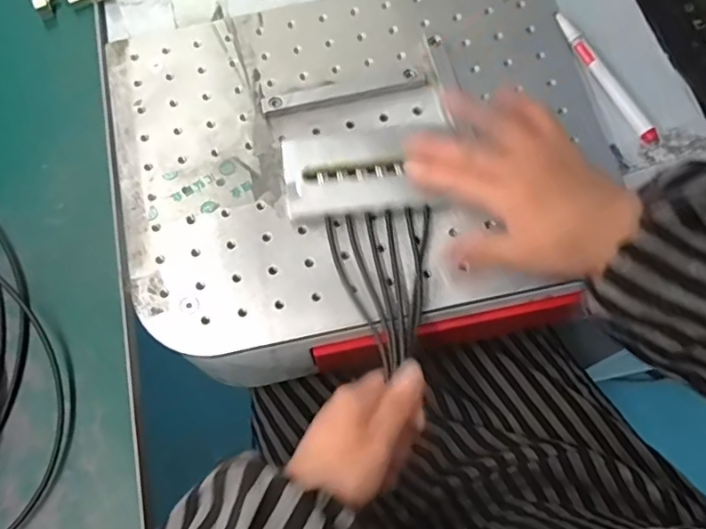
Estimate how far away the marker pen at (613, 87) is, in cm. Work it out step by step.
Edge pixels: (557, 13), (655, 145)
Physical size across the line of sight: about 12.1 cm
Apparent size = sqrt((655 - 557)^2 + (145 - 13)^2) = 164 px
Focal length: about 550 px
Distance = focal length * physical size / apparent size = 550 * 12.1 / 164 = 40.6 cm
